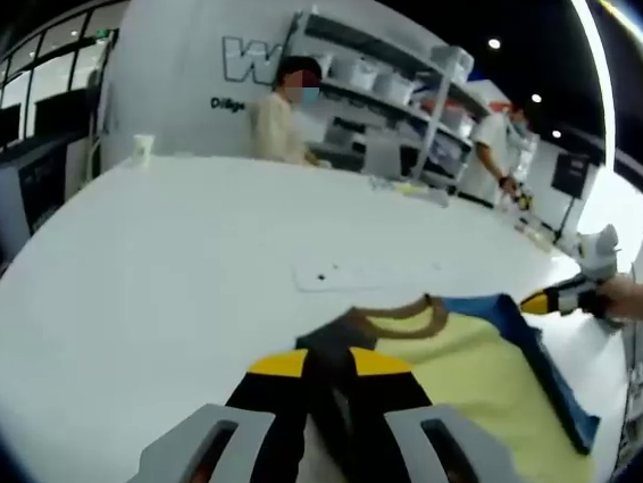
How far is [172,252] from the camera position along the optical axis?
26.5 centimetres

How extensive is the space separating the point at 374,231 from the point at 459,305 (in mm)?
224

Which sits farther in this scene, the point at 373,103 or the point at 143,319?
the point at 373,103

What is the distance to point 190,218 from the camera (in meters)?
0.344

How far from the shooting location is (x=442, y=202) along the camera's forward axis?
879 mm

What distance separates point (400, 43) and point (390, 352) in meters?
3.238

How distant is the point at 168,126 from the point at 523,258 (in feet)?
8.646

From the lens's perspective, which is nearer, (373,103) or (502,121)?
(502,121)

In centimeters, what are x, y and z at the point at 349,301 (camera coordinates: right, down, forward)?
(3.2, 7.0, 27.5)

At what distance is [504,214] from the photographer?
1.372 meters

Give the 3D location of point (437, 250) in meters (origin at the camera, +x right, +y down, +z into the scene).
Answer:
(0.244, 0.019, 0.466)

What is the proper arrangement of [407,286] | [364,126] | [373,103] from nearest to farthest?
[407,286] < [373,103] < [364,126]

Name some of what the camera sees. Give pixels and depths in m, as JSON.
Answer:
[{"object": "garment", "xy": [468, 368], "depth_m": 0.204}, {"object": "cup", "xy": [142, 147], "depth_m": 0.482}, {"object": "shelves", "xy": [434, 111], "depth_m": 2.001}]

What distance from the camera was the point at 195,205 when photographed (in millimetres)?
388

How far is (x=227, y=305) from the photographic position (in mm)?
225

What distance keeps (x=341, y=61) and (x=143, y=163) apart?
6.337 feet

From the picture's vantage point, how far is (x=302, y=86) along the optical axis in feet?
3.516

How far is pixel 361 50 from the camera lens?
6.486ft
